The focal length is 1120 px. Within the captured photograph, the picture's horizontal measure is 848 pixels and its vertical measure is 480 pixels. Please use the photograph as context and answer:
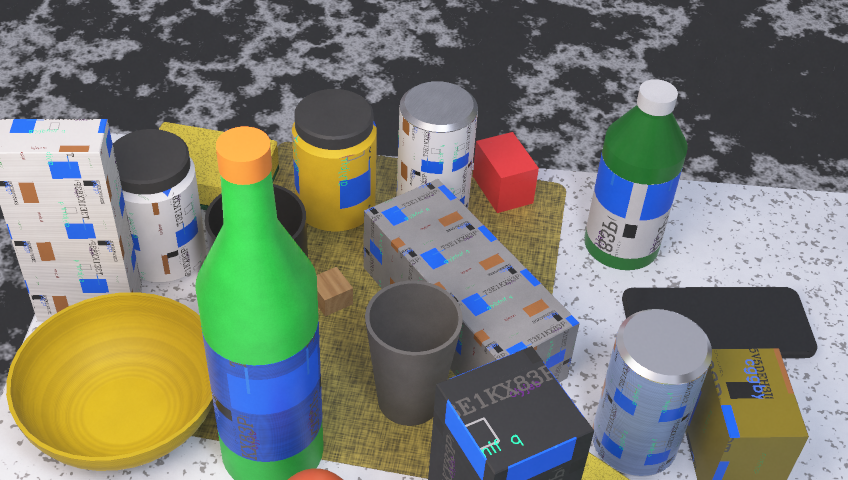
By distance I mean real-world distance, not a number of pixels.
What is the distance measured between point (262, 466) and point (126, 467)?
0.094m

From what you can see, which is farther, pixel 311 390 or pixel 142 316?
pixel 142 316

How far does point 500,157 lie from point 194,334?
323mm

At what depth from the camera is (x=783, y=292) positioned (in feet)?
3.144

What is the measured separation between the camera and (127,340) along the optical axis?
0.879 m

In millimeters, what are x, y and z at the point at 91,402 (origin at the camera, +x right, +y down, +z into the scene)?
(-254, 124, 853)

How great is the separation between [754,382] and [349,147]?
37.1 cm

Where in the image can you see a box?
[471,275]

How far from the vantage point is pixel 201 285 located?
687mm

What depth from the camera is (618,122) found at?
912 millimetres

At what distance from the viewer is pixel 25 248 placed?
0.849 m

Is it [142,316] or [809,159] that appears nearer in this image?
[142,316]

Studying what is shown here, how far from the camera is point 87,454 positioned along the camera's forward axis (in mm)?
815

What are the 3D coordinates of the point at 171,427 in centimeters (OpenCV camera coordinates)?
(-19.0, 14.1, 83.8)

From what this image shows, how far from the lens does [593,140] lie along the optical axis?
246.1 cm

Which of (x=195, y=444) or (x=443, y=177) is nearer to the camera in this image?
(x=195, y=444)

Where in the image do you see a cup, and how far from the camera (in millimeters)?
(411, 329), 852 millimeters

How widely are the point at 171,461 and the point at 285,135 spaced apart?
5.429ft

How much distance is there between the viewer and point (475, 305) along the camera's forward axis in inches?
33.44
